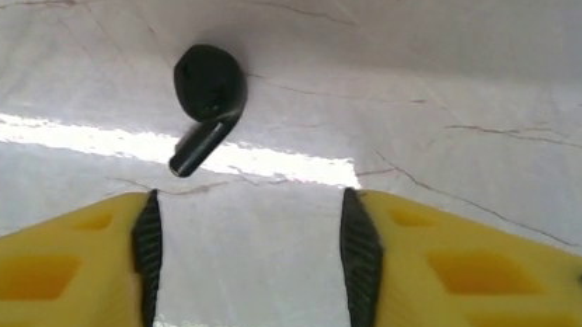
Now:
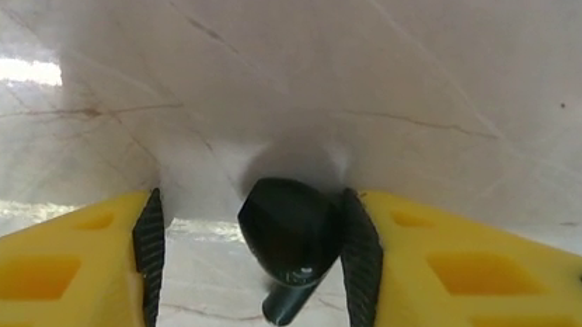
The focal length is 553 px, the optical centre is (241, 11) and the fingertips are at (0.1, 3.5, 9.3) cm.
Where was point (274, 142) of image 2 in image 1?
[195, 25]
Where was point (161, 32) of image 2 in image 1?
out of view
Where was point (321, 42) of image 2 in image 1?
out of view
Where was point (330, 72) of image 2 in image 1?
out of view
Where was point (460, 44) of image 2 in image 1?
out of view
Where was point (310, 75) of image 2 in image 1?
out of view
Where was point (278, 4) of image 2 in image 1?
out of view
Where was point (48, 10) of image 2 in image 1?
out of view
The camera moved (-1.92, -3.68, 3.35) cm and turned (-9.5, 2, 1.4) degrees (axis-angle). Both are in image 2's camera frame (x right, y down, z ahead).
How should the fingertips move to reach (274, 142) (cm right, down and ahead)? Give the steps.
Match in image 1: (195, 25)
Lens distortion: small
Without the rotation = (195, 25) rotated by (9.5, -2, -1.4) degrees = (174, -66)
Disparity in y = -66 - 142 = -208 px
Pixels from centre = -66 - 11 = -77 px
Depth = (focal length · move down - pixels from centre · move ahead) / disparity = (553 · (-3.68) - (-77) · 3.35) / (-208) = (-2035.04 - (-257.95)) / (-208) = -1777.09 / (-208) = 8.5 cm
Right of the camera = (x - centre x) · depth / focal length = (274 - 241) · 8.5 / 553 = 0.5 cm
Down from the camera = (y - centre y) · depth / focal length = (142 - 11) · 8.5 / 553 = 2.0 cm
From the fingertips = (right, down, depth) - fingertips = (0.5, 2.0, 8.5) - (0.1, 3.5, 9.3) = (0.4, -1.5, -0.8) cm
If I closed now, would that point be between the fingertips? maybe
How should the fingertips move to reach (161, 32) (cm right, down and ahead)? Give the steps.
Match in image 1: out of view, so can't triangulate
Estimated depth ≈ 7.9 cm
Right of the camera = (x - centre x) · depth / focal length = (161 - 241) · 7.9 / 553 = -1.1 cm
Down from the camera = (y - centre y) · depth / focal length = (32 - 11) · 7.9 / 553 = 0.3 cm
From the fingertips = (right, down, depth) - fingertips = (-1.1, 0.3, 7.9) - (0.1, 3.5, 9.3) = (-1.2, -3.2, -1.4) cm
If I closed now, would that point be between the fingertips? no
